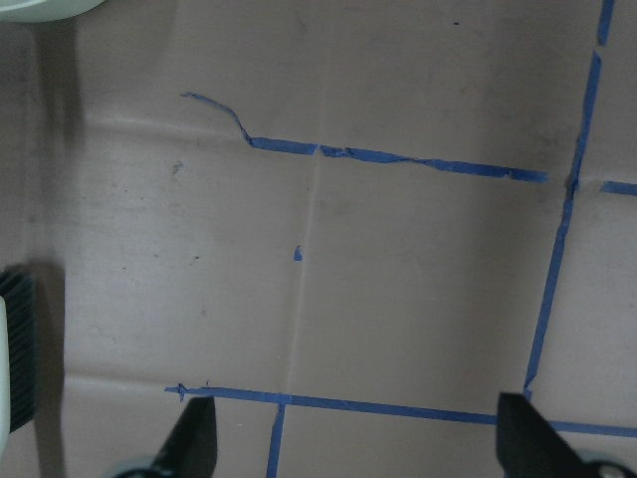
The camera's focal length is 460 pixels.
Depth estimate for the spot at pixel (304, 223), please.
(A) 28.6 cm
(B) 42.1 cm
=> (B)
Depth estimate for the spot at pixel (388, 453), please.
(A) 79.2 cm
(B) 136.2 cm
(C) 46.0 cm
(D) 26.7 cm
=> (C)
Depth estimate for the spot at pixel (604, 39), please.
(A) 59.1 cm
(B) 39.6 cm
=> (B)
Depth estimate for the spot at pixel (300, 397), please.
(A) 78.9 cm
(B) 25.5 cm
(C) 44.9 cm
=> (C)
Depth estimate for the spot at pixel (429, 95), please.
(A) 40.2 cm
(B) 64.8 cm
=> (A)
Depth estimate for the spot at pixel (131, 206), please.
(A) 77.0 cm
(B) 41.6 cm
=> (B)
